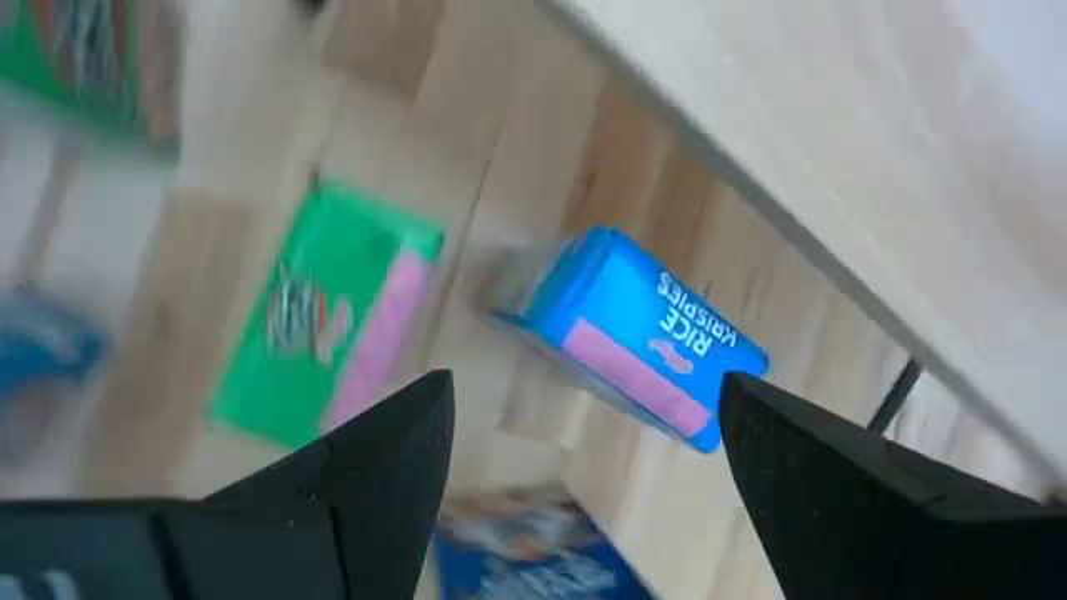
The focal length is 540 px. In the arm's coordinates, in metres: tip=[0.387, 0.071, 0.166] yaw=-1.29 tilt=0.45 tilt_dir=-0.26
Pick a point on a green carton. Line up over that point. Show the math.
Green carton: at (325, 317)
Where the gripper would land: (476, 344)
Gap right in the picture ≈ -0.056 m
Gap up in the picture ≈ 0.014 m
Picture right, in the arm's axes = (cos(yaw), sin(yaw)) = (cos(-1.29), sin(-1.29)) = (0.277, -0.961)
Picture up, in the arm's axes = (-sin(yaw), cos(yaw)) = (0.961, 0.277)
Move = gap right × picture right + gap up × picture up = -0.056 × (0.277, -0.961) + 0.014 × (0.961, 0.277) = (-0.002, 0.058) m
Goal = tip + move = (0.387, 0.071) + (-0.002, 0.058) = (0.385, 0.129) m
Distance to move = √((-0.002)² + 0.058²) = 0.058 m
Lined up to begin with (within 0.02 m)? 0.058 ≥ 0.02, so no
